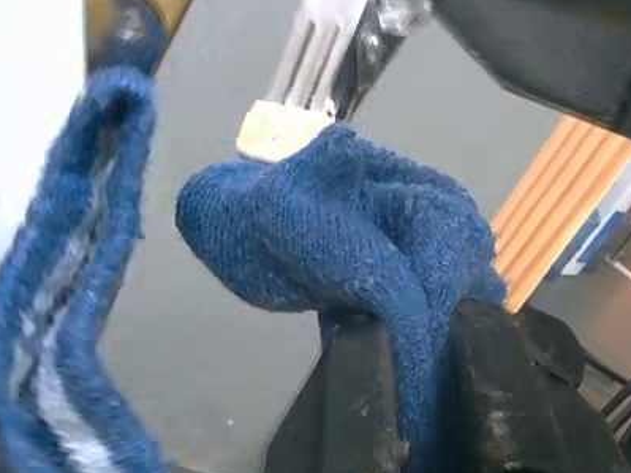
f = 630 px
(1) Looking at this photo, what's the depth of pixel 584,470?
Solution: Close to 6.1 cm.
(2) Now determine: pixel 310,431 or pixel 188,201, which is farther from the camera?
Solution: Pixel 188,201, I'd say.
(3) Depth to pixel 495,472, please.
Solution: It's roughly 6.1 cm from the lens.
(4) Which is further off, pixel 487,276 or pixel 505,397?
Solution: Pixel 487,276 is further away.
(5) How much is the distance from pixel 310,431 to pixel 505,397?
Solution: Close to 2.2 cm.
